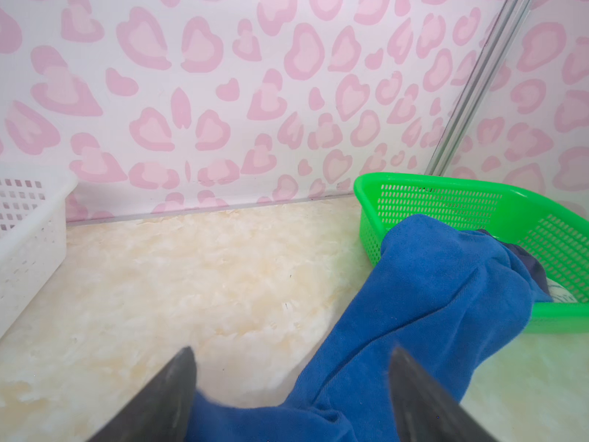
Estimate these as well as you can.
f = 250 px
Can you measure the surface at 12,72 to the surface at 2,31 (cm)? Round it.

~4 centimeters

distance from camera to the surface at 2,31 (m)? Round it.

0.27 meters.

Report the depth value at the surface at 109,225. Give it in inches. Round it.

Approximately 15 inches.

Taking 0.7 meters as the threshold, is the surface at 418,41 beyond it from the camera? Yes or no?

no

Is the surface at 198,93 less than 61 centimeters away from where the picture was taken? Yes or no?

yes

